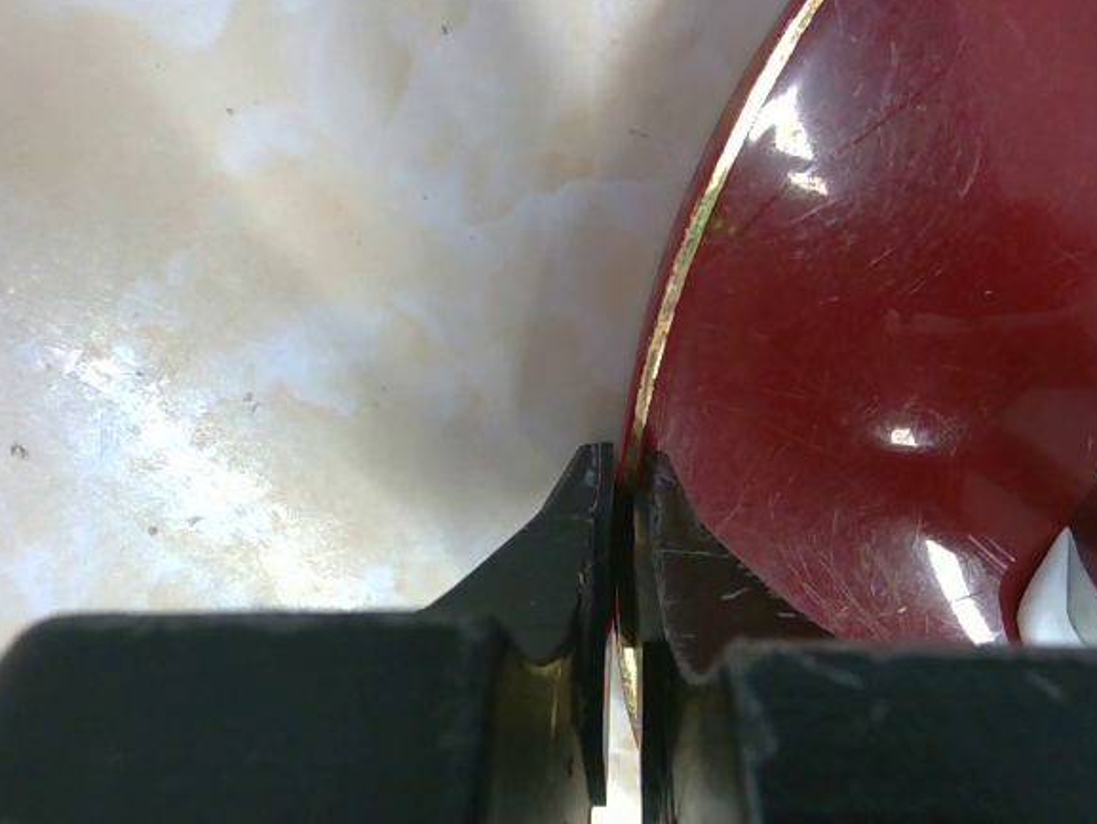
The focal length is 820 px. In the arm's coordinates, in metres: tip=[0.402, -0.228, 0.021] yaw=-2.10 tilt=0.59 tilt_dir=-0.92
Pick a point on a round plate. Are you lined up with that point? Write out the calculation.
Round plate: pixel (1061, 149)
Where the gripper would land: (617, 470)
Gap right in the picture ≈ 0.083 m
Gap up in the picture ≈ 0.057 m
Picture right, in the arm's axes = (cos(yaw), sin(yaw)) = (cos(-2.10), sin(-2.10)) = (-0.505, -0.863)
Picture up, in the arm's axes = (-sin(yaw), cos(yaw)) = (0.863, -0.505)
Move = gap right · picture right + gap up · picture up = 0.083 · (-0.505, -0.863) + 0.057 · (0.863, -0.505) = (0.007, -0.100) m
New position = tip + move = (0.402, -0.228) + (0.007, -0.100) = (0.409, -0.328) m
Distance to move = √(0.007² + (-0.100)²) = 0.100 m
Lined up (within 0.02 m)? 0.100 ≥ 0.02, so no
